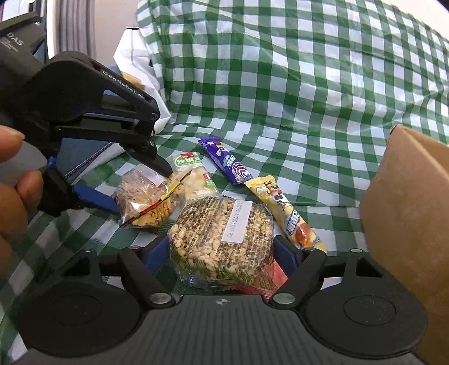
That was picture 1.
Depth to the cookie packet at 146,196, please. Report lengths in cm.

Approx. 18.2 centimeters

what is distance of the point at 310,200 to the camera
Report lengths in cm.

Approx. 26.7 centimeters

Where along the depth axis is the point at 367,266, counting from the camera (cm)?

Approx. 7.1 centimeters

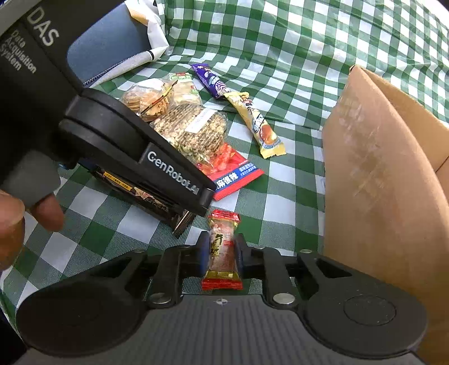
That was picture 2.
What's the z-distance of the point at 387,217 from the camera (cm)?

Approx. 10.2 centimeters

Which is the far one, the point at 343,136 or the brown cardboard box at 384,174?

The point at 343,136

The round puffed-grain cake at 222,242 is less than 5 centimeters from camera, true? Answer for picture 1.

No

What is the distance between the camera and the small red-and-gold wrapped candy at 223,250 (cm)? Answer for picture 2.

Approx. 13.2 centimeters

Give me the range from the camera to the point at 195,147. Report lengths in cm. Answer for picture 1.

Approx. 36.2 centimeters

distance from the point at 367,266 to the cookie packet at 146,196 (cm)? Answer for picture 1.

Approx. 17.4 centimeters

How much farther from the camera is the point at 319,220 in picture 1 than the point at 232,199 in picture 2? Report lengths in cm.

3.4 centimeters

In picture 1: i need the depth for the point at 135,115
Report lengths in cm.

Approx. 12.1 centimeters

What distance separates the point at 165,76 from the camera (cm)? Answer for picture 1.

Approx. 40.7 centimeters

